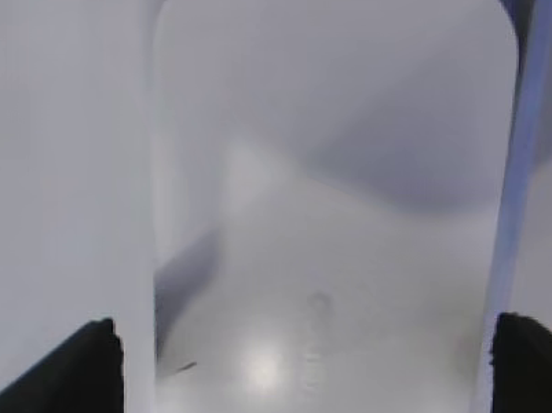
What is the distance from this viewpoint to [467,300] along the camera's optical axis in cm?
12.4

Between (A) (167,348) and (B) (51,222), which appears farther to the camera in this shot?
(B) (51,222)

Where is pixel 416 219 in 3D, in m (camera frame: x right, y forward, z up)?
(0.026, 0.121, -0.002)

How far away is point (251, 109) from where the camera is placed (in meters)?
0.121

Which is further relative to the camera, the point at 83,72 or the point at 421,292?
the point at 83,72

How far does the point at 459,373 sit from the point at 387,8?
0.228 ft

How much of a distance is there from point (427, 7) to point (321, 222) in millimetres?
42

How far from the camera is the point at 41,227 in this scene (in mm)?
164

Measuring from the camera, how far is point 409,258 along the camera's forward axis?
0.404 feet

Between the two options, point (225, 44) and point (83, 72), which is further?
point (83, 72)

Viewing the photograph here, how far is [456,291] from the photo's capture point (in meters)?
0.124

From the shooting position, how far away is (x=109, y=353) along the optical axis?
112 mm

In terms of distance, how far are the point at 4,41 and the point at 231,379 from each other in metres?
0.088

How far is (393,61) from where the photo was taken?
0.118 m

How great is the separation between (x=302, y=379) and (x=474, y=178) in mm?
50

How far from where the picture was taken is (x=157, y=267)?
128 mm

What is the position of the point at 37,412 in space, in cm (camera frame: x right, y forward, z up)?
(-3.0, 8.8, -2.6)

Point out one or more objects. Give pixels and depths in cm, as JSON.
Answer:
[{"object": "eraser", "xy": [328, 258], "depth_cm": 12.4}]
